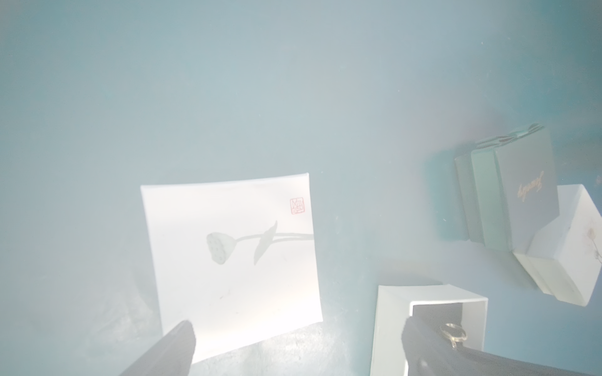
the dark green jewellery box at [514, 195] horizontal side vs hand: right
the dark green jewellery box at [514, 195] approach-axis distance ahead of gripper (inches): 3.8
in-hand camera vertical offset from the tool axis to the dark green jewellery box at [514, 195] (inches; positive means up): +0.5
